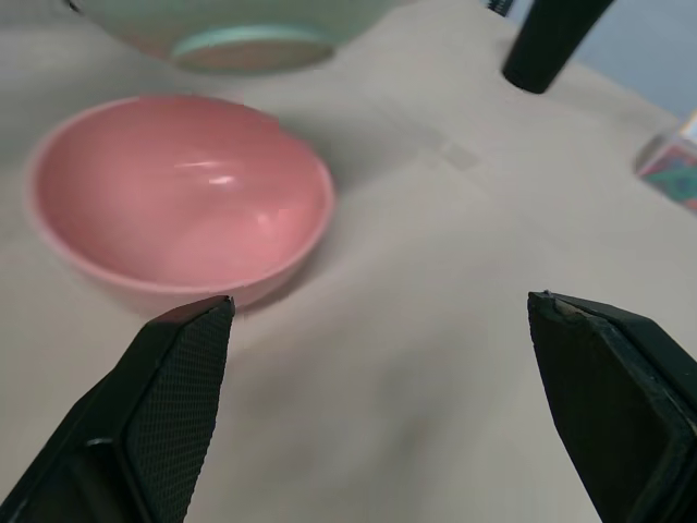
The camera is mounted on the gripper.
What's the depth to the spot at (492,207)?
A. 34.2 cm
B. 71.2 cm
A

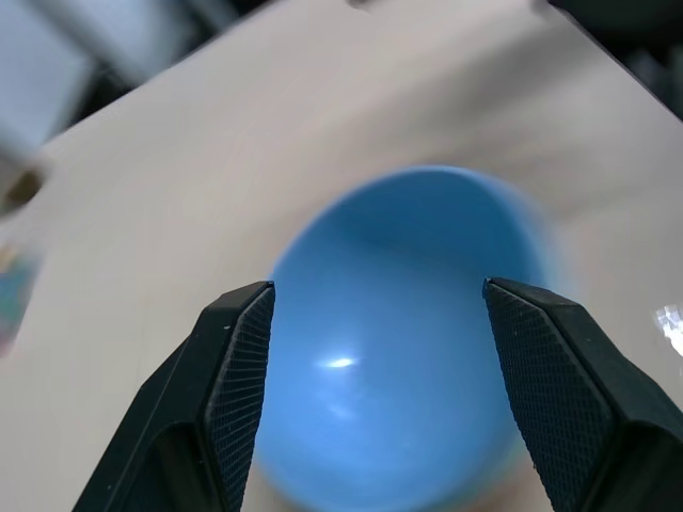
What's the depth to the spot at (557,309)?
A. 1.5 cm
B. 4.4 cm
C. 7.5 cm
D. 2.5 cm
C

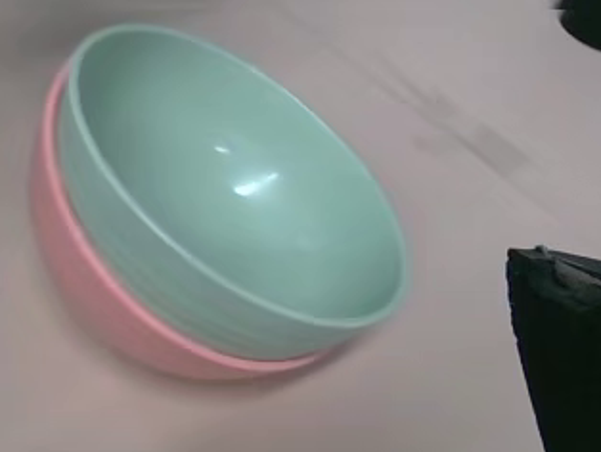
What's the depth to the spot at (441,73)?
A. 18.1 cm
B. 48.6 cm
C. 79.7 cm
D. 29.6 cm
B

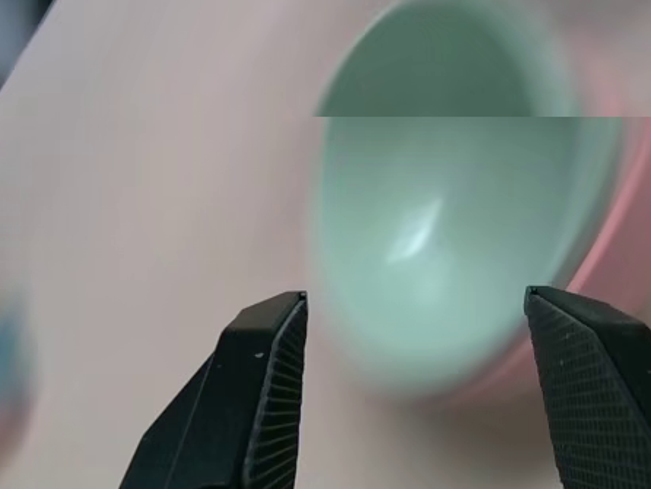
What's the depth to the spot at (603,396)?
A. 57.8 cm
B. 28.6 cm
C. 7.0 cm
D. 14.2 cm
C

